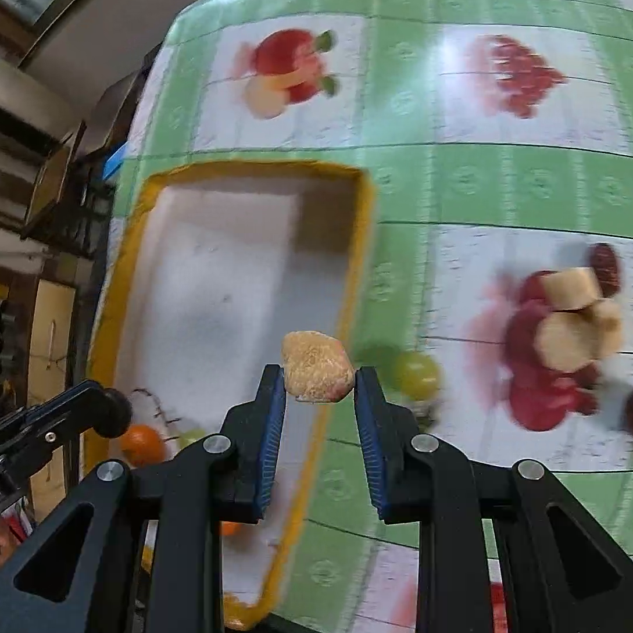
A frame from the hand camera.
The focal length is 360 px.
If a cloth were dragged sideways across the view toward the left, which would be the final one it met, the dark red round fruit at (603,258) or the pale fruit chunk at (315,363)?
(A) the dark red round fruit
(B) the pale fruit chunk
B
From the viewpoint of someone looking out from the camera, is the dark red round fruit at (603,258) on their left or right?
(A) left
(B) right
B
